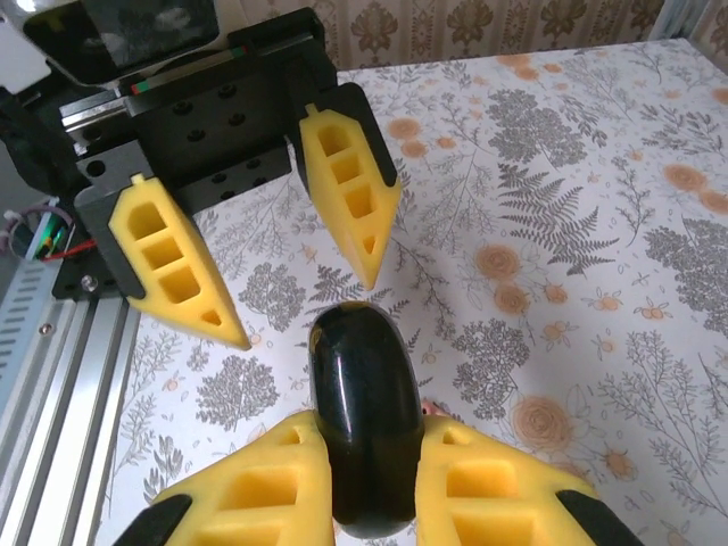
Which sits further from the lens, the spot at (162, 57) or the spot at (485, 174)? The spot at (485, 174) sits farther back.
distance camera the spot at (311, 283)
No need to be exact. About 399 millimetres from the camera.
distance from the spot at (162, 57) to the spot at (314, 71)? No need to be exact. Somewhere around 56 millimetres.
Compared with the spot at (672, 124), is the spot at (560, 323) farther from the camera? No
